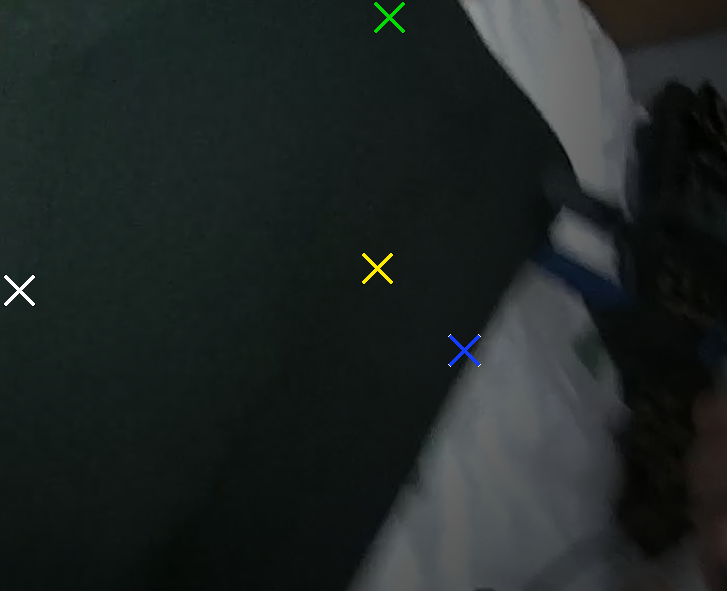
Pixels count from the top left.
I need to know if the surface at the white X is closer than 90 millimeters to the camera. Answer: nope
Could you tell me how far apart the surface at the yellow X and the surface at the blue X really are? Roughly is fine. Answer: 54 millimeters
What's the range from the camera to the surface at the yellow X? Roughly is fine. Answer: 312 millimeters
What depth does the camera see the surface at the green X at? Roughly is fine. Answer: 354 millimeters
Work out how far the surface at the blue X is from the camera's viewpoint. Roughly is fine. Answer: 329 millimeters
